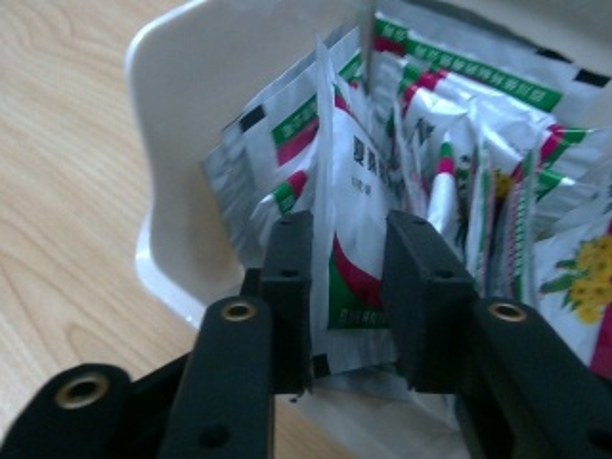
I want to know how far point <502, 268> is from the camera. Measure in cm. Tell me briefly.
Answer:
The camera sees point <502, 268> at a depth of 13.1 centimeters.
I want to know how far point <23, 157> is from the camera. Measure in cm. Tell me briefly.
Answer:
The camera sees point <23, 157> at a depth of 20.9 centimeters.
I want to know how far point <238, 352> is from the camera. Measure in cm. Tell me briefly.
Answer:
The camera sees point <238, 352> at a depth of 6.0 centimeters.
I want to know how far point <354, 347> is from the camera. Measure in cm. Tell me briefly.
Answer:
The camera sees point <354, 347> at a depth of 11.3 centimeters.
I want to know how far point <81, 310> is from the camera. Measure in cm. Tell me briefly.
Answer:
The camera sees point <81, 310> at a depth of 16.7 centimeters.
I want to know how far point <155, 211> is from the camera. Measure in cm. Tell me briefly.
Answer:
The camera sees point <155, 211> at a depth of 11.8 centimeters.
